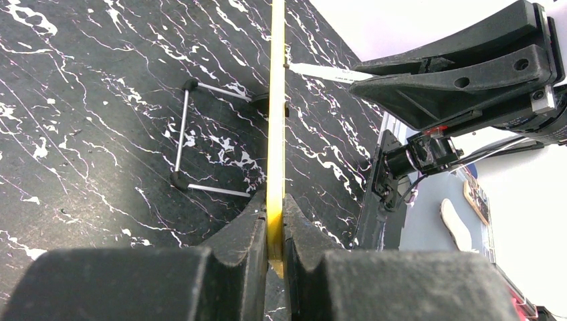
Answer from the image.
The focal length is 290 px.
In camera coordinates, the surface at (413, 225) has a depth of 641 millimeters.
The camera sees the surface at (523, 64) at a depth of 185 millimeters.
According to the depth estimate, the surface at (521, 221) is 953 millimeters from the camera.
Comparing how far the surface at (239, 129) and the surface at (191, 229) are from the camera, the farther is the surface at (239, 129).
